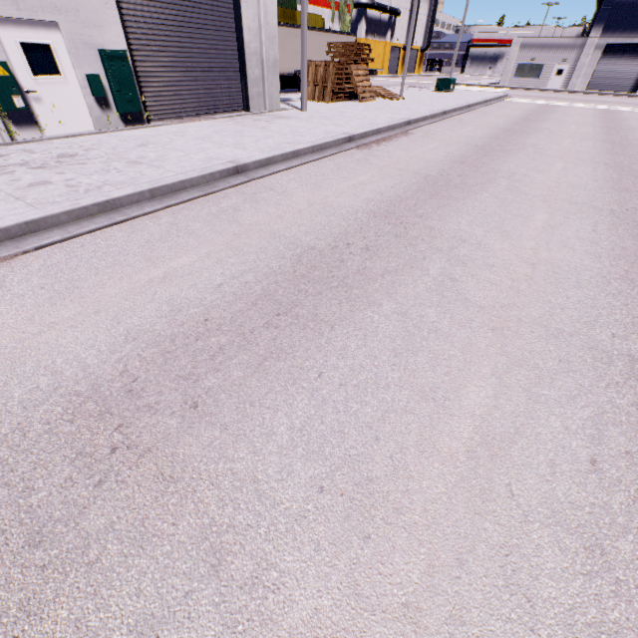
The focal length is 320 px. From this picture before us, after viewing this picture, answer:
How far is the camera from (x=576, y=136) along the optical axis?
13367mm

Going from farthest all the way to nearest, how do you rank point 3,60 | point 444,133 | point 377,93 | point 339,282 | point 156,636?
point 377,93
point 444,133
point 3,60
point 339,282
point 156,636

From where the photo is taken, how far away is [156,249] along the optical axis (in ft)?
14.6

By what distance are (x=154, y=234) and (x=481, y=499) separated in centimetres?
509

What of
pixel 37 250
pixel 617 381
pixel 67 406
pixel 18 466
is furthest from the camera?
pixel 37 250

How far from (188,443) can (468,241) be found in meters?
4.72

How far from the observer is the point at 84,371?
2.72 m

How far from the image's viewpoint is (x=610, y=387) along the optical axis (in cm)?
277

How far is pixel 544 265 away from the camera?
14.6 feet

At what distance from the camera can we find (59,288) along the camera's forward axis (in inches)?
144

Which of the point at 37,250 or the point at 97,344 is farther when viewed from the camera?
the point at 37,250

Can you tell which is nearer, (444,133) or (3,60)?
(3,60)

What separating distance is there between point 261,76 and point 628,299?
52.7 feet

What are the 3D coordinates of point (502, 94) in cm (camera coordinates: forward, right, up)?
(2844, 1640, 2004)

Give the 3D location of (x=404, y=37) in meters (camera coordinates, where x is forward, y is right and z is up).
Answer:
(65.00, 17.37, 57.38)

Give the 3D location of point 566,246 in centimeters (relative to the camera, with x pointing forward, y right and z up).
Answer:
(495, 384, 112)

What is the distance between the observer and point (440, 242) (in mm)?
4914

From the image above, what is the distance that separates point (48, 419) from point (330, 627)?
2.33 m

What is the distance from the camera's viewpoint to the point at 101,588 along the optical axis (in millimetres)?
1623

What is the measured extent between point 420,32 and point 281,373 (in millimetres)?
94572

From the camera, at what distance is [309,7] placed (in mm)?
42094

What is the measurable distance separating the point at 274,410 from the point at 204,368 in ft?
2.54

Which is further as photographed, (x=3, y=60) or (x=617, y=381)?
(x=3, y=60)
